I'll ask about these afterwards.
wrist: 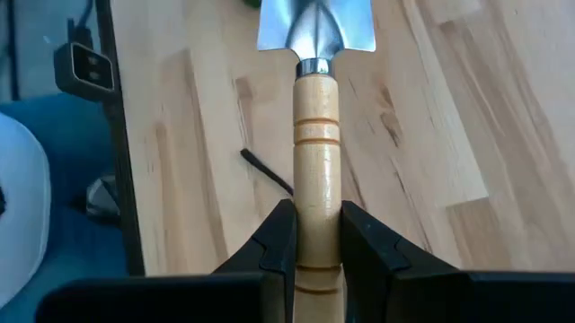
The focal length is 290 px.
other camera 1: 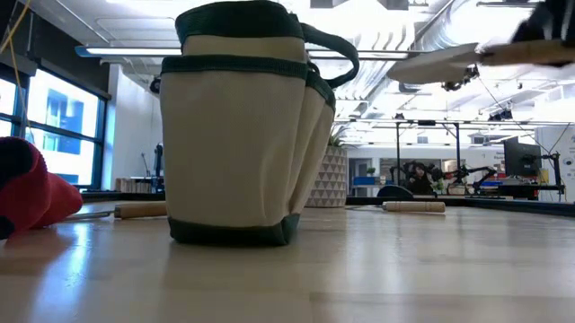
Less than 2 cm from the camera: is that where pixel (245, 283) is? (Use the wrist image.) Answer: no
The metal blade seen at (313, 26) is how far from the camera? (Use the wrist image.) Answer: 11.2 cm
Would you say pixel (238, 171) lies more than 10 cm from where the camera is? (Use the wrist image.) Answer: yes
